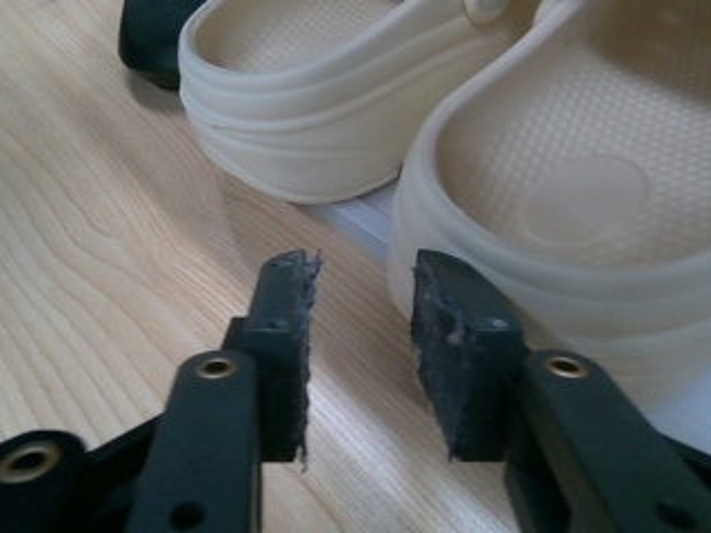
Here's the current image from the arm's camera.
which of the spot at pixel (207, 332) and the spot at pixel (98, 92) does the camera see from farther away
The spot at pixel (98, 92).
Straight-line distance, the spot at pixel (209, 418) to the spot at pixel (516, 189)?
Approximately 10.3 cm.
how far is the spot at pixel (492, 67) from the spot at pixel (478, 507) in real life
Approximately 11.4 cm.
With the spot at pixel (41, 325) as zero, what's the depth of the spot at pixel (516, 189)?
Approximately -3.7 cm.
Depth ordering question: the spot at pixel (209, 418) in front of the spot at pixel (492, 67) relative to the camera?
Yep.
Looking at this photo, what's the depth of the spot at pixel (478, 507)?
Approximately 12.7 cm.
